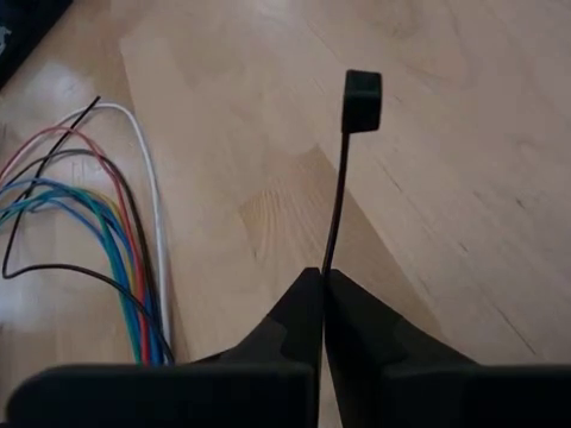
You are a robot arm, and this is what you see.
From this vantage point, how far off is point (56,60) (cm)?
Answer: It's roughly 32.8 centimeters from the lens.
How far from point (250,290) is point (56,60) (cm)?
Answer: Roughly 31.3 centimeters.
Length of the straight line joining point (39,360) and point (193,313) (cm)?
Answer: It's about 11.2 centimeters.
